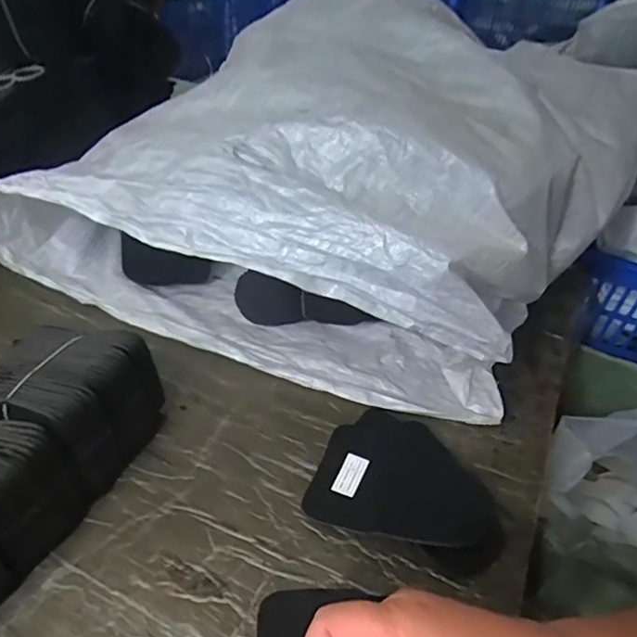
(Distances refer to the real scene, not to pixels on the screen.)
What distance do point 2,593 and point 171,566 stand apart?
0.420 feet

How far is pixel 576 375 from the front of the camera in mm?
801

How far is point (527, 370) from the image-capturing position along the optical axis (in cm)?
61.6

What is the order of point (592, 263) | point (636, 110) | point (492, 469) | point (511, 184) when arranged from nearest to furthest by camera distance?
point (511, 184) → point (492, 469) → point (636, 110) → point (592, 263)

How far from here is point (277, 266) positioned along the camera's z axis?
449mm

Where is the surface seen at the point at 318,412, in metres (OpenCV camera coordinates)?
(-0.001, 0.099, 0.555)

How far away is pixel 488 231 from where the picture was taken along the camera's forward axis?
461 millimetres

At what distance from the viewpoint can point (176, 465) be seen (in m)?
0.50

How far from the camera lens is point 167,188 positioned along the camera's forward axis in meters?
0.48

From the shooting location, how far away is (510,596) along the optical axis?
1.365 feet

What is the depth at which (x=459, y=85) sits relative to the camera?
0.52 meters

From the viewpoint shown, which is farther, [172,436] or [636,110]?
[636,110]

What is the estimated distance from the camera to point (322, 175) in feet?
1.54

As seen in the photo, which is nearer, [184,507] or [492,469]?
[184,507]

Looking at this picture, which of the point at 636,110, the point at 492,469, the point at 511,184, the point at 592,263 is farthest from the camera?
the point at 592,263

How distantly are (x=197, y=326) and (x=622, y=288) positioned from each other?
1.961 feet

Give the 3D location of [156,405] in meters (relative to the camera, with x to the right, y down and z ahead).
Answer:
(-0.163, 0.087, 0.520)

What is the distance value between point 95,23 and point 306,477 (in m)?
0.81

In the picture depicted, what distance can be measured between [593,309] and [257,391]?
1.791 feet

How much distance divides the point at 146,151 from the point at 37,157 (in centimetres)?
37.1

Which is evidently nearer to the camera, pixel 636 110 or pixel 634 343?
pixel 636 110

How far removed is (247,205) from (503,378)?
342 mm

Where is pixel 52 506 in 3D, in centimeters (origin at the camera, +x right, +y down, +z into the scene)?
(-21.5, 15.2, 41.1)
